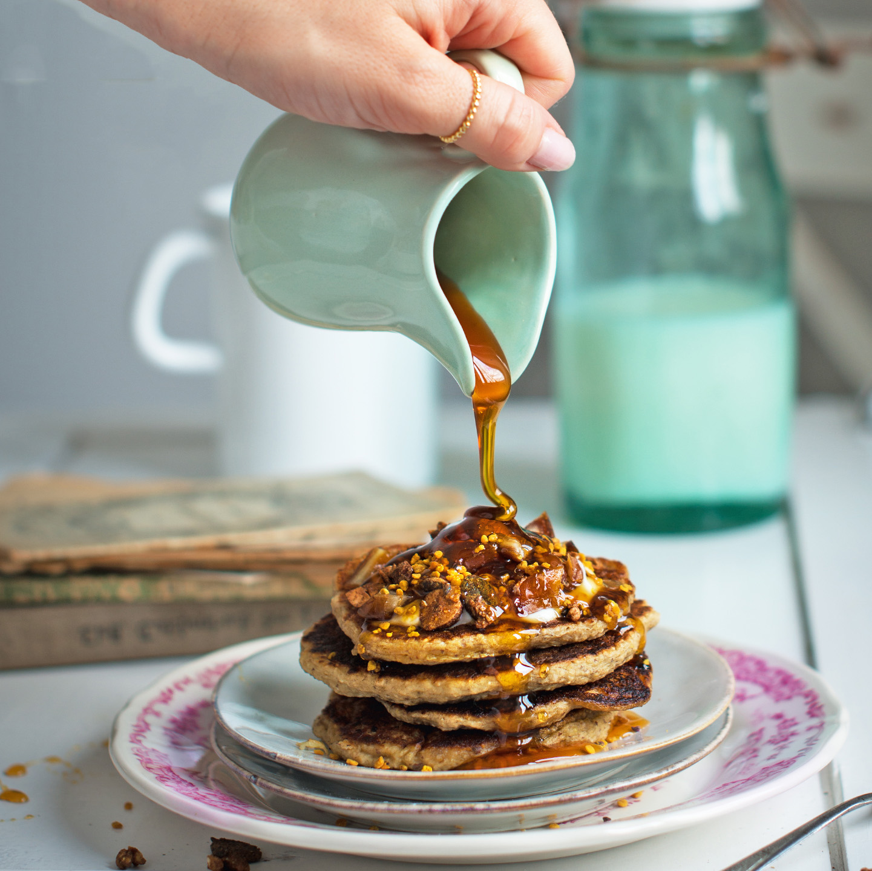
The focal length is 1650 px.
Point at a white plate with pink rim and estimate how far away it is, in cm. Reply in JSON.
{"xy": [685, 798], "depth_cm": 52.2}
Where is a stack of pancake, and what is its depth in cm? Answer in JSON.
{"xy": [478, 651], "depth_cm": 50.7}
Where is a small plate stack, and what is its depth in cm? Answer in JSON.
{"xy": [463, 796], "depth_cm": 49.4}
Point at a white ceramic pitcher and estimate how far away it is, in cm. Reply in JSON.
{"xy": [290, 372], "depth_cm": 90.9}
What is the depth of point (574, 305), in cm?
85.1
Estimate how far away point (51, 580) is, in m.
0.685
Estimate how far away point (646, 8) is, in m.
0.812
